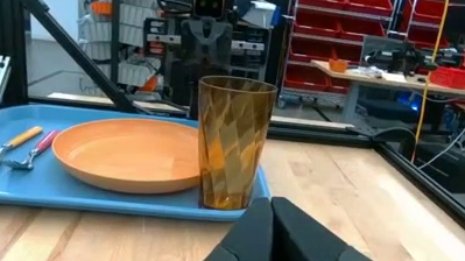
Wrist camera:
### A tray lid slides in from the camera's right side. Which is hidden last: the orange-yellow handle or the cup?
the orange-yellow handle

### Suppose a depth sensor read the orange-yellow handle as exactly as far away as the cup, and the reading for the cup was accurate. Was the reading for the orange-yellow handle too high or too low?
too low

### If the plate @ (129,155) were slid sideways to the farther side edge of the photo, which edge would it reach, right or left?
right

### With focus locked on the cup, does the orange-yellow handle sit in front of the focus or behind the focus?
behind the focus

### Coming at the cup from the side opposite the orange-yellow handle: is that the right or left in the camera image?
right

